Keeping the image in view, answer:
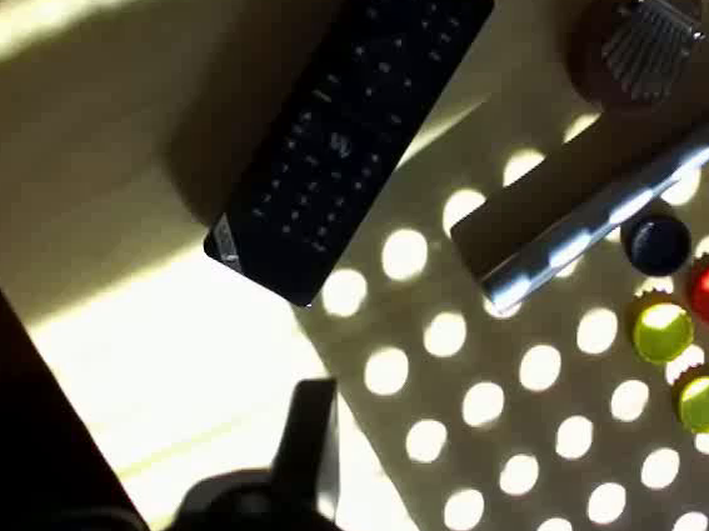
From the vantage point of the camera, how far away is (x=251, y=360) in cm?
43.7

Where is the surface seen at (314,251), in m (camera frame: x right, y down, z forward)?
(-0.017, -0.006, 0.407)

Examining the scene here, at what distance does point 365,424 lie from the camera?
451mm

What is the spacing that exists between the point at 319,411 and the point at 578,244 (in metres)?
0.308

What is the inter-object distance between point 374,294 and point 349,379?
0.044 meters

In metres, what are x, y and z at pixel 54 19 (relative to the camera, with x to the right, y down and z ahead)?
(-0.124, -0.102, 0.396)

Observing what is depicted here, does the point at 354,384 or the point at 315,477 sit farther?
the point at 354,384

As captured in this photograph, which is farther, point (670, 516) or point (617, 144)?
point (670, 516)

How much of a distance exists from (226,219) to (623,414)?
22.8 centimetres

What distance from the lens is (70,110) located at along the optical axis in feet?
1.327

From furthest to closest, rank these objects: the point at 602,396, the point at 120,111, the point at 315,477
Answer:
the point at 602,396 > the point at 120,111 > the point at 315,477

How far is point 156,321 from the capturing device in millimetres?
429

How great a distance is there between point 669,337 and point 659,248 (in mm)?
48

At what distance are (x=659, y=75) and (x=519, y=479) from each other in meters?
0.212

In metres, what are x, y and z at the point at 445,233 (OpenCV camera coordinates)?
(0.044, -0.015, 0.434)

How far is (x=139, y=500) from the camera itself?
1.466ft

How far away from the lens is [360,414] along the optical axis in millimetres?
449

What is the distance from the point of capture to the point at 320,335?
0.438m

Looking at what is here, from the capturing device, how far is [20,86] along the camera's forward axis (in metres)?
0.400

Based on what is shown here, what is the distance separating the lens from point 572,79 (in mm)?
425

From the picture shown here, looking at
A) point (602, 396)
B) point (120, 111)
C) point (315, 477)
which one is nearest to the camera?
point (315, 477)

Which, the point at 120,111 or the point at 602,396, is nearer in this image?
the point at 120,111

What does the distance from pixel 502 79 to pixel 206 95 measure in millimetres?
133
